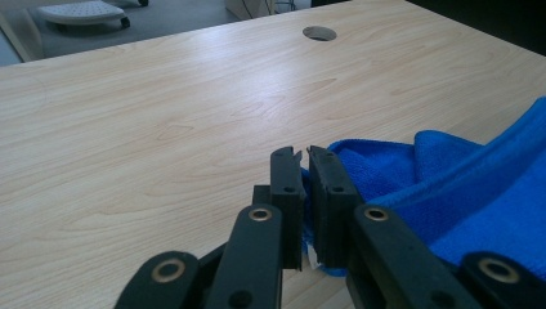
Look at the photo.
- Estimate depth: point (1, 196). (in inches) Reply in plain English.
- The range from the camera to point (1, 196) is 7.5 inches.
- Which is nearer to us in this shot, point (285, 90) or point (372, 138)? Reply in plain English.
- Point (285, 90) and point (372, 138) differ in depth, and the closer of them is point (372, 138).
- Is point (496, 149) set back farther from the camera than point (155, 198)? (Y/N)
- N
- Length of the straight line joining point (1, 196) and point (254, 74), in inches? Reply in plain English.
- Measured in 3D, the distance from point (1, 196) to point (254, 74) is 9.4 inches.
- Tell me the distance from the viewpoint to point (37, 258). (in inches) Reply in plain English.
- From the viewpoint of this photo, point (37, 258) is 6.5 inches away.
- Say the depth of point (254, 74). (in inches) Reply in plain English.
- As far as I can tell, point (254, 74) is 12.5 inches from the camera.
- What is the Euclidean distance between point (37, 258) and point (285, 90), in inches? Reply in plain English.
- distance from point (37, 258) to point (285, 90) is roughly 9.5 inches
